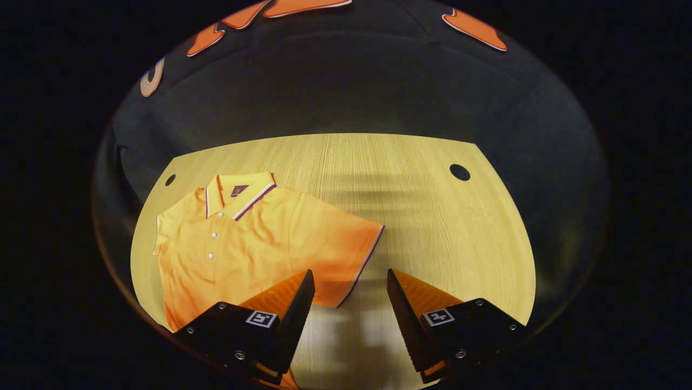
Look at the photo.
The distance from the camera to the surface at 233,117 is 0.31 meters.
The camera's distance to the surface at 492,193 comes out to 0.28 meters.
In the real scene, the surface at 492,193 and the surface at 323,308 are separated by 0.41 meters, point to point.
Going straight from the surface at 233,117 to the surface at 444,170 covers 0.51 meters.
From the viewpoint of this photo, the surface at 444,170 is 0.32 meters away.
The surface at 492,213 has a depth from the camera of 0.25 meters.
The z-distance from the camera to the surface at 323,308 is 0.18 meters.
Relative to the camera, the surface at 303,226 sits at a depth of 0.25 meters.
